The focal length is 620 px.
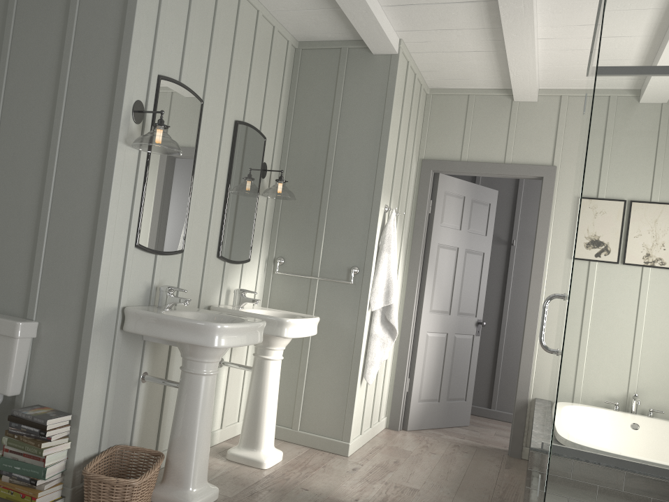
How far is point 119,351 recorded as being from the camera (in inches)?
112

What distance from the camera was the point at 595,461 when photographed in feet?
6.35

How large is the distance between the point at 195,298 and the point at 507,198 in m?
3.73

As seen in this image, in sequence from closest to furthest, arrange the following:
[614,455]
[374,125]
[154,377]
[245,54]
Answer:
[614,455]
[154,377]
[245,54]
[374,125]

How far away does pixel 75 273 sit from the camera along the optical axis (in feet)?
8.94

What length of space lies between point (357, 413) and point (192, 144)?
2.13m

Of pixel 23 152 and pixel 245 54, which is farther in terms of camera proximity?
pixel 245 54

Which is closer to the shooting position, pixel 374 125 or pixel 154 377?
pixel 154 377

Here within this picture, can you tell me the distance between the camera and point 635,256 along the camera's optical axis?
1.95 m

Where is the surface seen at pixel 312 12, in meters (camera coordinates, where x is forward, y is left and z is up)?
(3.88, 0.14, 1.49)

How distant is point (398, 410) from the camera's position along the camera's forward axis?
5.00 m

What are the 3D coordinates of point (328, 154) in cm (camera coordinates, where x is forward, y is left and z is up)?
(426, 4, 66)

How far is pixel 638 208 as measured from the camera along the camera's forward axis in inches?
76.9

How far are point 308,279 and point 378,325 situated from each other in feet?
1.86

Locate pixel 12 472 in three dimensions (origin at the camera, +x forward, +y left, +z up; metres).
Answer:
(2.52, 1.37, -0.95)

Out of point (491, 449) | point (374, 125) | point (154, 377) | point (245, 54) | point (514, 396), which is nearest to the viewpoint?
point (154, 377)

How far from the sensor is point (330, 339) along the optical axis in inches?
164

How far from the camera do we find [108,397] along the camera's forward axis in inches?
111

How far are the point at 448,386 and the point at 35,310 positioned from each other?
11.8 feet

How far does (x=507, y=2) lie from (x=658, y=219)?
1.79m

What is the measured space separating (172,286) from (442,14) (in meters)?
2.24

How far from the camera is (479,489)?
12.5 feet

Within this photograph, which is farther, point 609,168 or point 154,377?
point 154,377
